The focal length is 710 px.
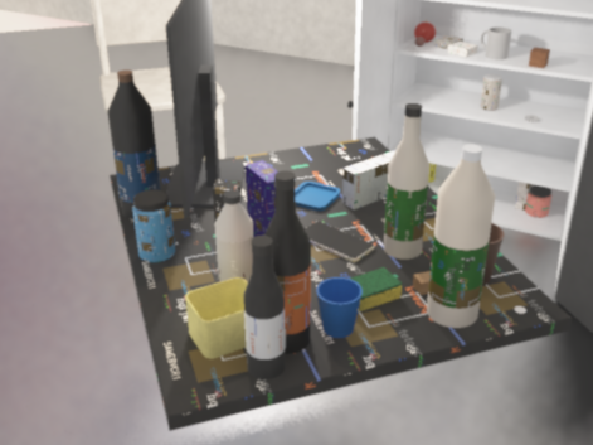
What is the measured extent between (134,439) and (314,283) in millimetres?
795

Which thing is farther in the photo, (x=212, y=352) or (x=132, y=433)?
(x=132, y=433)

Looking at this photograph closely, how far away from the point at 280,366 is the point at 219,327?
0.112 metres

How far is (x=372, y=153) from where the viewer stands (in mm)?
1805

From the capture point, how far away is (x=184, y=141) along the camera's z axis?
1.316 metres

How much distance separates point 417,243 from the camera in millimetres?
1372

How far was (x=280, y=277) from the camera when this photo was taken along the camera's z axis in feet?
3.515

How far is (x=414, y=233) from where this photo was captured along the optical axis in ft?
4.446

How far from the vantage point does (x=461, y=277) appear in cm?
114.7

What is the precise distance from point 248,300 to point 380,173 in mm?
622

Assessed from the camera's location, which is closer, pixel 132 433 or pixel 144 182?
pixel 144 182

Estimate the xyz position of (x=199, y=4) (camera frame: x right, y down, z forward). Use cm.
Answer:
(-21.0, -47.2, 152.9)

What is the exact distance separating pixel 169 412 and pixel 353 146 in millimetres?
988

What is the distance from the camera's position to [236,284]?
1.206 metres

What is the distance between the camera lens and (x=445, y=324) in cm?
120.1

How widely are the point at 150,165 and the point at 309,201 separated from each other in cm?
35.5

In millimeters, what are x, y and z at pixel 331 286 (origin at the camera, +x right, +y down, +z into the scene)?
(59, 108, 1194)

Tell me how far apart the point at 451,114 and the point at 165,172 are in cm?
127.3

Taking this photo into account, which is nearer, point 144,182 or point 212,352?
point 212,352

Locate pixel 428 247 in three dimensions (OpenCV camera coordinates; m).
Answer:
(0.264, 0.050, 1.416)

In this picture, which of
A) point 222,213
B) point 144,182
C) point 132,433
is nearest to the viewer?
point 222,213

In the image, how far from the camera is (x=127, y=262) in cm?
250.6

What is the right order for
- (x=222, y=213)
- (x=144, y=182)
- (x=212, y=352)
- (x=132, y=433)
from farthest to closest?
(x=132, y=433)
(x=144, y=182)
(x=222, y=213)
(x=212, y=352)
